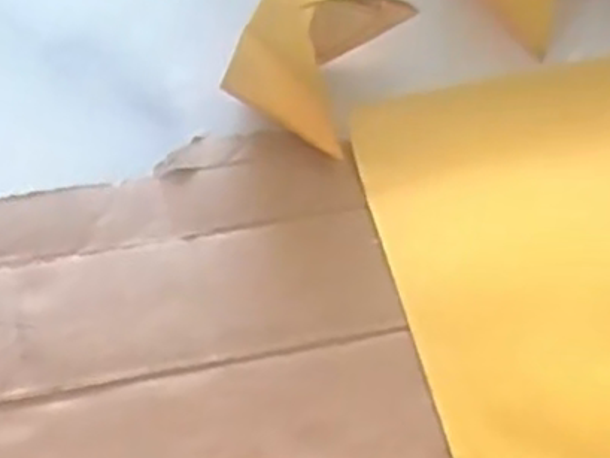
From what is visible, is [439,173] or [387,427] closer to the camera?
[387,427]

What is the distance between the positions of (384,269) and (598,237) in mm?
84

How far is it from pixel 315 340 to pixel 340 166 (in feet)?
0.27

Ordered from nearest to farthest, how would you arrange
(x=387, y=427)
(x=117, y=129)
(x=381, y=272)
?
(x=387, y=427) → (x=381, y=272) → (x=117, y=129)

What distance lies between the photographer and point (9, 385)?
13.36 inches

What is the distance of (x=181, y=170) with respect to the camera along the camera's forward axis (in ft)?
1.32

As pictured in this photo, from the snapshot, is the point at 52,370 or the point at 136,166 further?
the point at 136,166

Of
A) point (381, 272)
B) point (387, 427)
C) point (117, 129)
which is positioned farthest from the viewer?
point (117, 129)

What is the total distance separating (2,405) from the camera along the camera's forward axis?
335 millimetres

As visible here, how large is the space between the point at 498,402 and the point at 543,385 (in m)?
0.02

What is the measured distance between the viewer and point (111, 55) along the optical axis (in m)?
0.45

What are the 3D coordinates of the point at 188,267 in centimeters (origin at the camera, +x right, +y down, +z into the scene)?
(-4.5, 1.5, 37.6)

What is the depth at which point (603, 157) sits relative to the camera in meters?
0.39

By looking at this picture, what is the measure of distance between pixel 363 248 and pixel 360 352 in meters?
0.05

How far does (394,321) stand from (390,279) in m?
0.02

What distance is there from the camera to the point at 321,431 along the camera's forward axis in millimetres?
336

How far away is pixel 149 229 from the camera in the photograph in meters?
0.39

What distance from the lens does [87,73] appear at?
437 mm

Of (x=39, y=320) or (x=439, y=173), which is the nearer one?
(x=39, y=320)

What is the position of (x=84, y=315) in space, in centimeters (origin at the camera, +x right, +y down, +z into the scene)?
(-8.3, 3.2, 36.0)

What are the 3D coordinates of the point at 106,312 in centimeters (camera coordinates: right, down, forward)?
(-7.5, 3.1, 36.1)

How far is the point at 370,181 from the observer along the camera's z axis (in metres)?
0.40

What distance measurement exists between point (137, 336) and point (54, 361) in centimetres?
3.1
